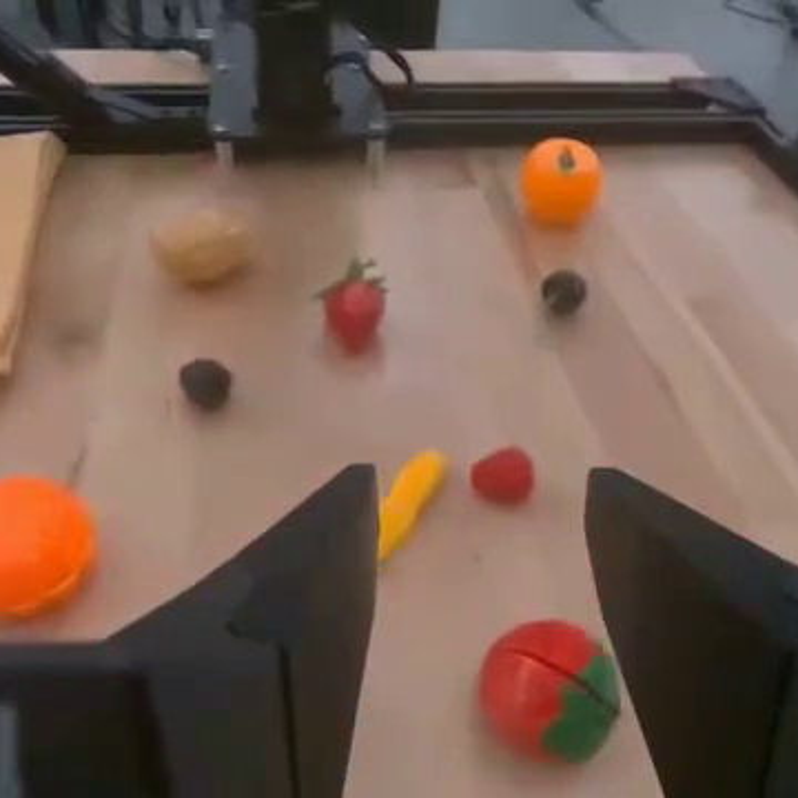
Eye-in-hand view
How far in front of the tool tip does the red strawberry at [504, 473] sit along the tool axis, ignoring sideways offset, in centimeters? 18.0
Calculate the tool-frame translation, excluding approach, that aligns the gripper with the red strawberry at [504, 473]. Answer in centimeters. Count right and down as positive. [3.2, 8.5]
